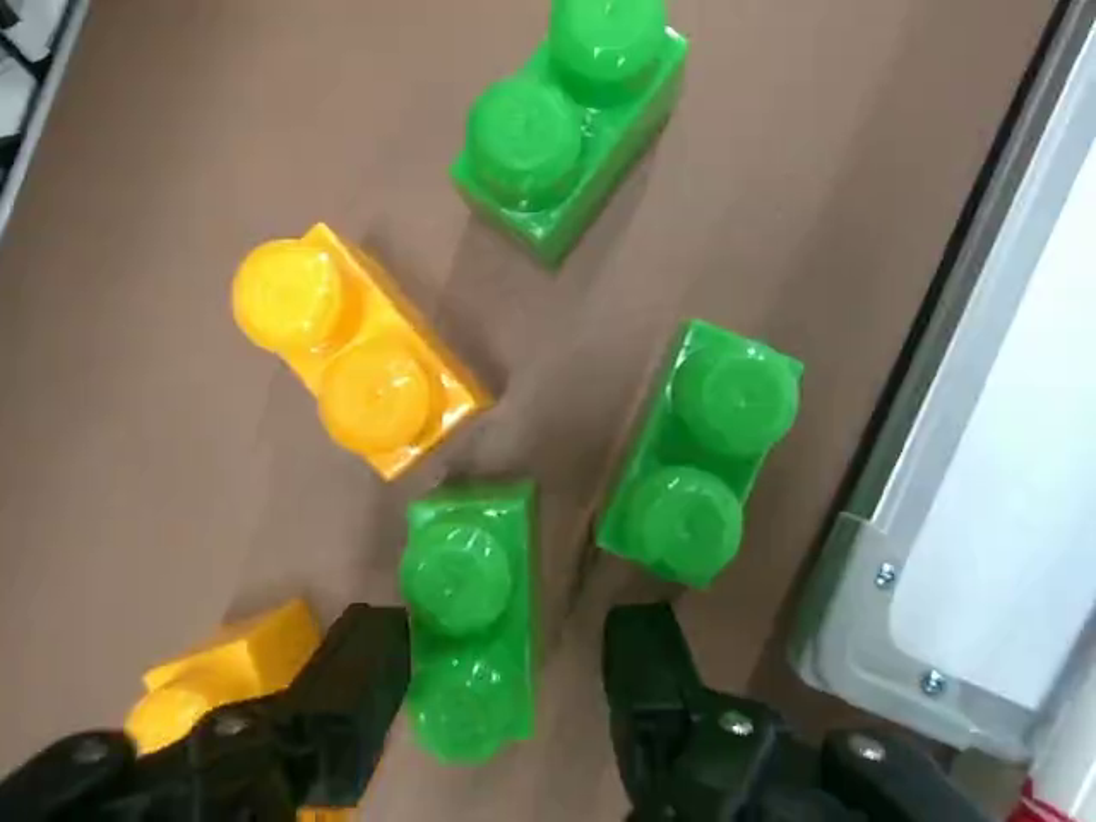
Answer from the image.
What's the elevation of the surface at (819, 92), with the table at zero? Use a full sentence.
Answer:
Relative to the table, the height of the surface at (819, 92) is 0.0 cm.
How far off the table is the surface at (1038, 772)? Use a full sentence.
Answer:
The surface at (1038, 772) is 3.8 cm above the table.
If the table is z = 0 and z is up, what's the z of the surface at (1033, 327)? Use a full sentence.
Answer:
Relative to the table, the height of the surface at (1033, 327) is 2.3 cm.
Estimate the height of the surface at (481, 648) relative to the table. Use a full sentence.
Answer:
The surface at (481, 648) is 4.7 cm above the table.
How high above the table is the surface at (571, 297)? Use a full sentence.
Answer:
The surface at (571, 297) is 0.0 cm above the table.
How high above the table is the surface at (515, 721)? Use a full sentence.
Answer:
Relative to the table, the height of the surface at (515, 721) is 4.6 cm.
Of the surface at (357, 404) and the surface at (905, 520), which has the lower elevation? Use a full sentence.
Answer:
The one that's lower is the surface at (905, 520).
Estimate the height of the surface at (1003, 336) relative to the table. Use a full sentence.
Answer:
Measured up from the table, the surface at (1003, 336) is at 2.4 cm.
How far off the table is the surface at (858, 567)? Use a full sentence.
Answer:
The surface at (858, 567) is 3.1 cm above the table.
